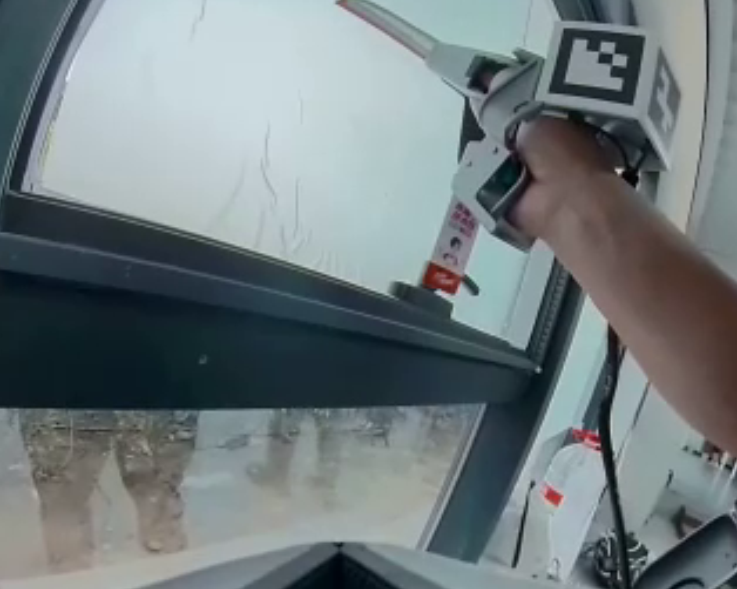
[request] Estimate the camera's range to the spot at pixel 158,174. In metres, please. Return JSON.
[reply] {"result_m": 0.218}
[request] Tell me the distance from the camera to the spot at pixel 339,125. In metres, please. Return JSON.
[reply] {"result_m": 0.325}
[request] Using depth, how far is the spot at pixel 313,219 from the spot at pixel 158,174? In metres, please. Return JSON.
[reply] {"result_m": 0.137}
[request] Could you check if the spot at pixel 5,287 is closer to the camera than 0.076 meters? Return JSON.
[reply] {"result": false}
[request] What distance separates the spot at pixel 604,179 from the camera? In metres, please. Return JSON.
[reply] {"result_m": 0.210}
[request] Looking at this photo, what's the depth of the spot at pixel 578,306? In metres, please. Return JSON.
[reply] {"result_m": 0.708}
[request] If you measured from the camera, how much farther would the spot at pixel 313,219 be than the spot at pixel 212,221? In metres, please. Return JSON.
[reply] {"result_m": 0.068}
